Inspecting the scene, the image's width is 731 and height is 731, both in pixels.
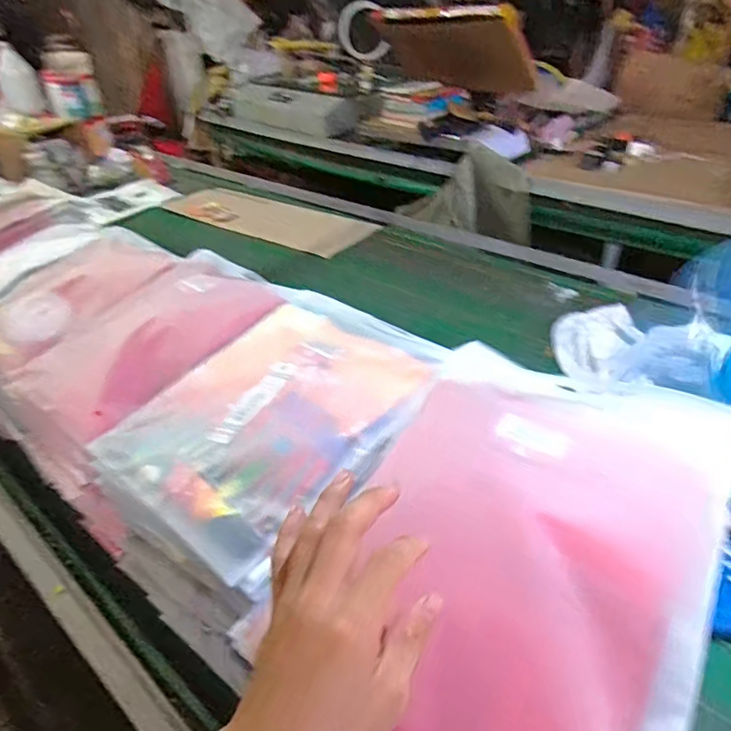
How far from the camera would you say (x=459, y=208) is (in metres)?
2.218

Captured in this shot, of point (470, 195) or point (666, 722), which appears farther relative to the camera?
point (470, 195)

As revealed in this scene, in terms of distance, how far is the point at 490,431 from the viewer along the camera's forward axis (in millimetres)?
409

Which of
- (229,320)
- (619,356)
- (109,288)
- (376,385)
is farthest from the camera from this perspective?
(619,356)

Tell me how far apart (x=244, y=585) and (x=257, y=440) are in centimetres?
12.8

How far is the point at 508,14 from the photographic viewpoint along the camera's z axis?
7.109 feet

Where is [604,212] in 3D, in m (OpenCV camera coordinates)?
(0.909, -0.583, 2.003)

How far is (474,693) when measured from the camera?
298 millimetres

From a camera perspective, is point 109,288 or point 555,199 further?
point 555,199

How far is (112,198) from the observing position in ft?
7.662

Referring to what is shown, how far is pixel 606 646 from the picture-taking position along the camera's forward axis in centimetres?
30.0

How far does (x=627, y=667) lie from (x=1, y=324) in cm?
89.7

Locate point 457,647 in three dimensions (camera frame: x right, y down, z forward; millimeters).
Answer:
(54, 165, 309)

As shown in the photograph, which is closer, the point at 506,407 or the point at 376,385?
the point at 506,407

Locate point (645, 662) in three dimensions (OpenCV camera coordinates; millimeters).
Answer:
(156, 165, 292)

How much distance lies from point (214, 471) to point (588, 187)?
2065 millimetres

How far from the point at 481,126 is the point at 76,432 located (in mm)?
2157

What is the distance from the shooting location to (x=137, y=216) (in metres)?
1.981

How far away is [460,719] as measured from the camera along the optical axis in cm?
29.4

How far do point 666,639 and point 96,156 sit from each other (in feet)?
9.279

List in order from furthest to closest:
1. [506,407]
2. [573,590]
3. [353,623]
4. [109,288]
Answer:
1. [109,288]
2. [506,407]
3. [573,590]
4. [353,623]

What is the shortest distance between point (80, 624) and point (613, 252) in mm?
2028

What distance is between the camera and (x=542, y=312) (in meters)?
1.304
